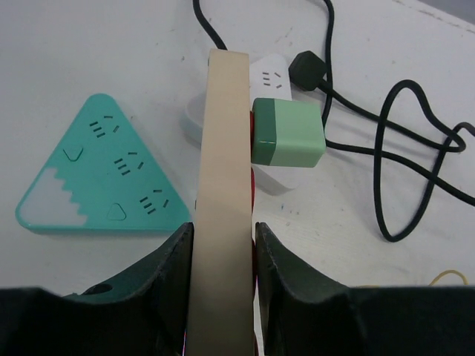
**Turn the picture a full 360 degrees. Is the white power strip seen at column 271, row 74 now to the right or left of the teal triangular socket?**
right

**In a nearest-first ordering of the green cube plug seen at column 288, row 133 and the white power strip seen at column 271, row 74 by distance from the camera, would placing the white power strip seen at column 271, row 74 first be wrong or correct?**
wrong

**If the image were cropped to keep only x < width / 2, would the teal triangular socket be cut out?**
no

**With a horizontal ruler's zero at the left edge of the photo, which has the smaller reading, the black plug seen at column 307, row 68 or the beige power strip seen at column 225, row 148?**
the beige power strip

